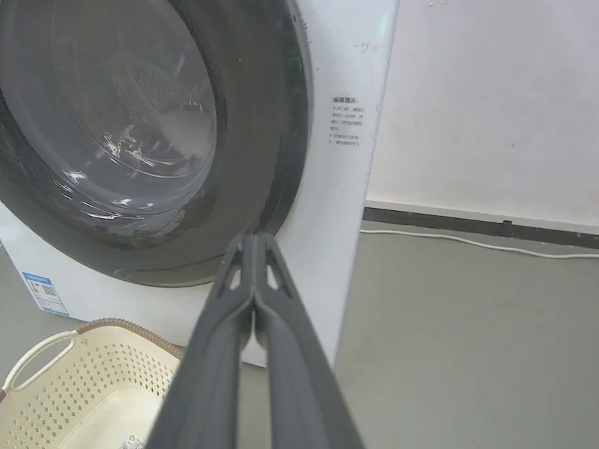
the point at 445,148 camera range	35 inches
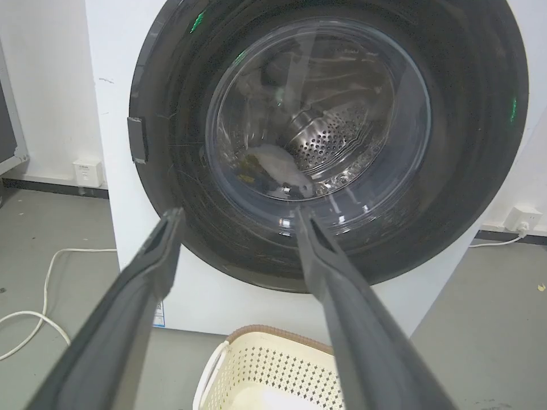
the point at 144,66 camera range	12 inches
